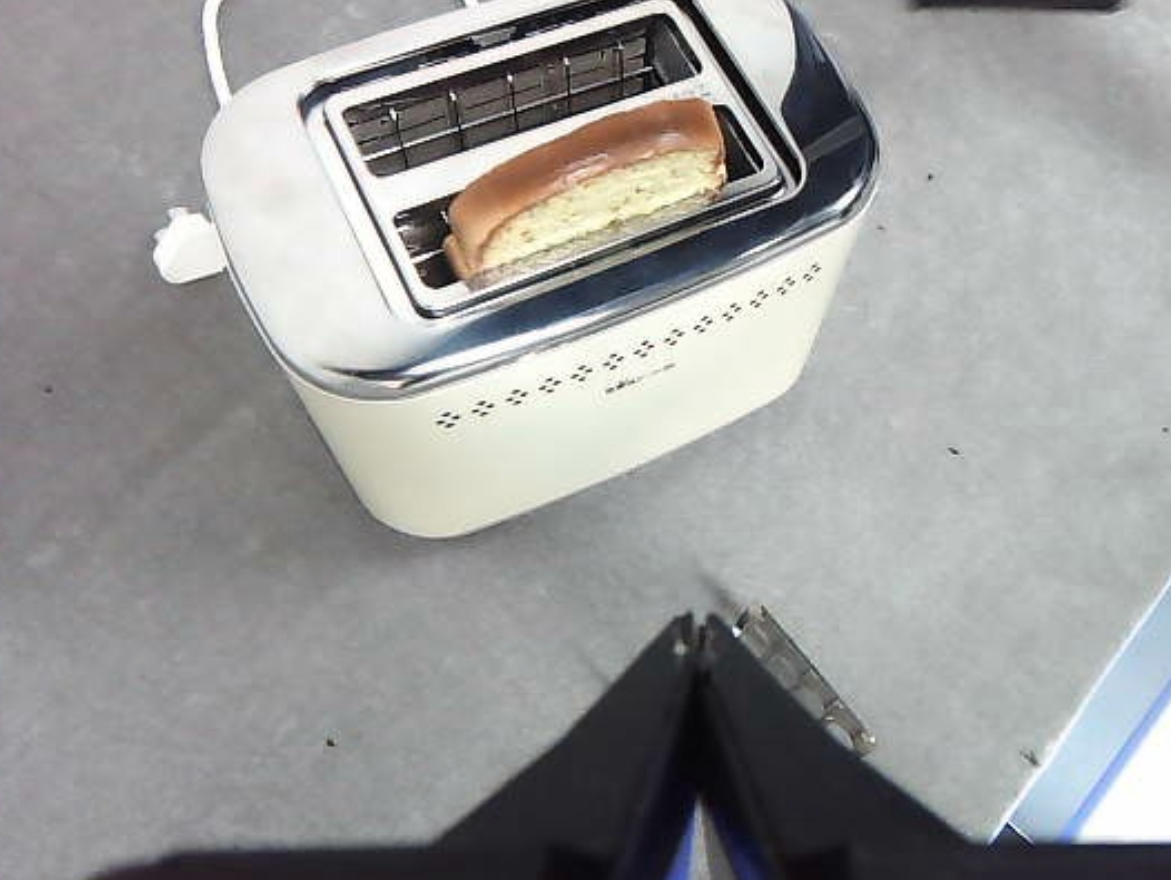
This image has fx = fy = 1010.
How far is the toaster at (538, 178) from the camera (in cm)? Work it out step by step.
Physical size ≈ 24.8 cm
Edges: (243, 297), (830, 62)
Apparent size = √((830 − 243)² + (297 − 62)²) = 632 px
Depth = focal length × physical size ÷ apparent size = 1010 × 24.8 ÷ 632 = 39.6 cm
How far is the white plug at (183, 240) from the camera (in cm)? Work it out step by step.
Physical size ≈ 3.9 cm
Edges: (173, 208), (197, 279)
Apparent size = √((197 − 173)² + (279 − 208)²) = 75 px
Depth = focal length × physical size ÷ apparent size = 1010 × 3.9 ÷ 75 = 52.5 cm
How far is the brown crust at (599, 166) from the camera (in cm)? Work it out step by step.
Physical size ≈ 10.5 cm
Edges: (448, 238), (714, 113)
Apparent size = √((714 − 448)² + (238 − 113)²) = 294 px
Depth = focal length × physical size ÷ apparent size = 1010 × 10.5 ÷ 294 = 36.1 cm
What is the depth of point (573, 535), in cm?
51.8
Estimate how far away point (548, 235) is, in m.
0.355
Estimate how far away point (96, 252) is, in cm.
55.9
